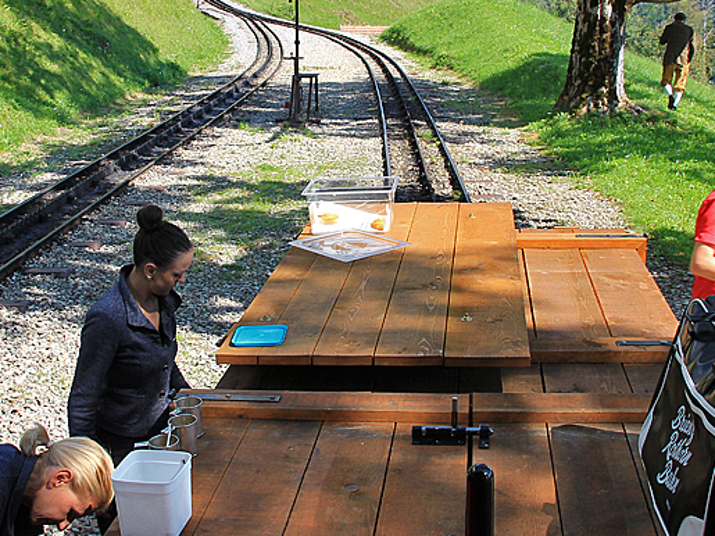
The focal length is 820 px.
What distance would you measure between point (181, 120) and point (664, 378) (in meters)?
13.6

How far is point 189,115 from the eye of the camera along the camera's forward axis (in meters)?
15.7

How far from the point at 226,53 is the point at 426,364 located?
83.7 feet

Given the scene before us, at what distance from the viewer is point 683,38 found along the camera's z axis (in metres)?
15.9

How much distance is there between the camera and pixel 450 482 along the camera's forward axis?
2.93 metres

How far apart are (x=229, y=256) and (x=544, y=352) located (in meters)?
5.05

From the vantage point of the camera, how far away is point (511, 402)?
11.4 ft

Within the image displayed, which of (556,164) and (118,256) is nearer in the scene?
(118,256)

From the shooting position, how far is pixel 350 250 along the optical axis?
5443 millimetres

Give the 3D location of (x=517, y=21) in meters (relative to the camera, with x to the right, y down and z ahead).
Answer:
(6.40, -9.89, 32.39)

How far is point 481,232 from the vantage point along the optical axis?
5.80 meters

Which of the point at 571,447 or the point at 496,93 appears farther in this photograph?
the point at 496,93

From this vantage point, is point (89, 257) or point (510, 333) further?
point (89, 257)

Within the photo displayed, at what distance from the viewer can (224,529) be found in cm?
269

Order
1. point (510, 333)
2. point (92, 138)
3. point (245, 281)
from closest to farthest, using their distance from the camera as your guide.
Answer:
1. point (510, 333)
2. point (245, 281)
3. point (92, 138)

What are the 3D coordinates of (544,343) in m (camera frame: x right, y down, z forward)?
(0.94, 0.37, 4.23)

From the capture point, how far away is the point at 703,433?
236 cm

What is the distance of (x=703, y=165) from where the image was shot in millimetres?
12127

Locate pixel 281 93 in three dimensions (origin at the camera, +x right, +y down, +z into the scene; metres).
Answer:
(-1.85, -4.22, 19.54)

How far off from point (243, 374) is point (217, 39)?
2708cm

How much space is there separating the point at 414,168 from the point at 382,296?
8.02 m

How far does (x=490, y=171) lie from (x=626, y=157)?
2126 millimetres

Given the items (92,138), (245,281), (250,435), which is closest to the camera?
(250,435)
